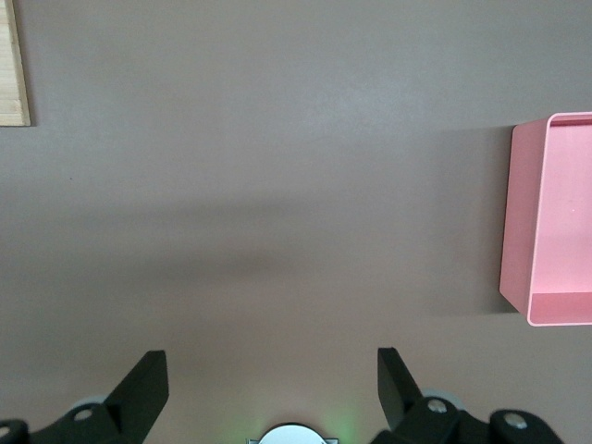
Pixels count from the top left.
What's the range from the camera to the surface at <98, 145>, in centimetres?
60.8
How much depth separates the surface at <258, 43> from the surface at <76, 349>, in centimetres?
11.9
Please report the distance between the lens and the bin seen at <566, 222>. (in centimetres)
61.8
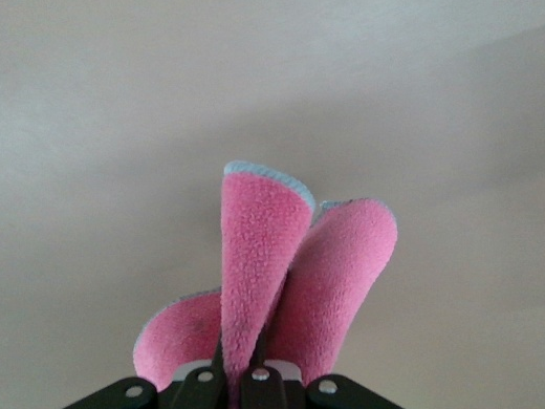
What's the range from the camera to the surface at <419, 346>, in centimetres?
55.9
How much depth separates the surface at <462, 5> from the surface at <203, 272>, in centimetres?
14.0
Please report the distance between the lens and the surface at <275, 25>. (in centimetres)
44.6
